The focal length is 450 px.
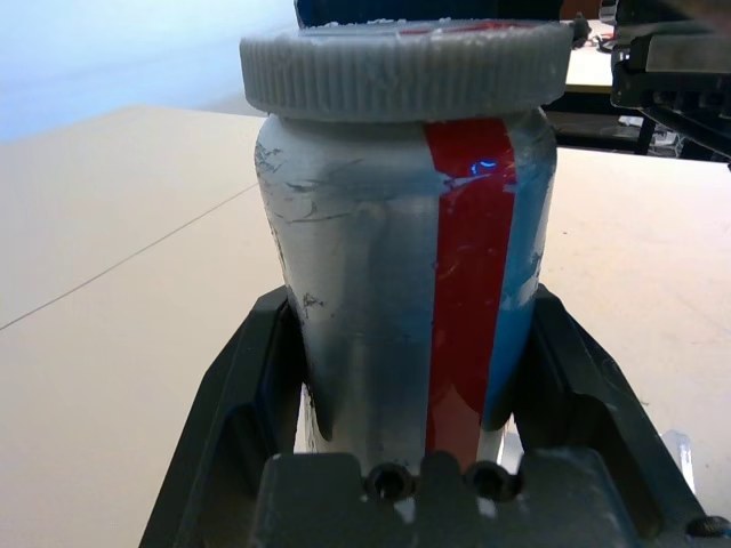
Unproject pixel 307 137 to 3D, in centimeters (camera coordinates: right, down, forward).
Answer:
(-0.9, -2.1, 6.8)

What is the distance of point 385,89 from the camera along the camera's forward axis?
0.196 feet

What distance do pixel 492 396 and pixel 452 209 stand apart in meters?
0.042

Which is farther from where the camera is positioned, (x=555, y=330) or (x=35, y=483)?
(x=35, y=483)

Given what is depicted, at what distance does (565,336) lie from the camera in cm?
8.6

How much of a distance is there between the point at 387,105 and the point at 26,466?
0.296m

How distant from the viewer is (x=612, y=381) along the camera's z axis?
0.250ft

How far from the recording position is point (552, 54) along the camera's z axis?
0.063 meters

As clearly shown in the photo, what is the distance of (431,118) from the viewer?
0.202 ft

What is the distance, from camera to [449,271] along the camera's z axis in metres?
0.070

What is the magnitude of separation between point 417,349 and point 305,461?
0.027 meters

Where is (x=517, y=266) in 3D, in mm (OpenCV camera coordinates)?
(25, -2, 74)

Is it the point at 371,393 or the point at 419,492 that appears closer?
the point at 419,492

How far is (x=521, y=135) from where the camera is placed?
66 mm

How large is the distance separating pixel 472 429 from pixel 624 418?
0.029 meters

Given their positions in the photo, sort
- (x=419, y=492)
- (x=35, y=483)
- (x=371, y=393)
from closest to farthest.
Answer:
(x=419, y=492)
(x=371, y=393)
(x=35, y=483)

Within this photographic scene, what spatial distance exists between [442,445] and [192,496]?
48 millimetres

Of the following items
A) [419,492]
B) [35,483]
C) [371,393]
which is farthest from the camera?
[35,483]

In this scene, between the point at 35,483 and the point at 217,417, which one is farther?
the point at 35,483

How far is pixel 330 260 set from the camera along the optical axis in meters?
0.073

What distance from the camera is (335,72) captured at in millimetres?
61

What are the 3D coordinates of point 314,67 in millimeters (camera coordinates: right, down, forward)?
(-7, -29, 61)
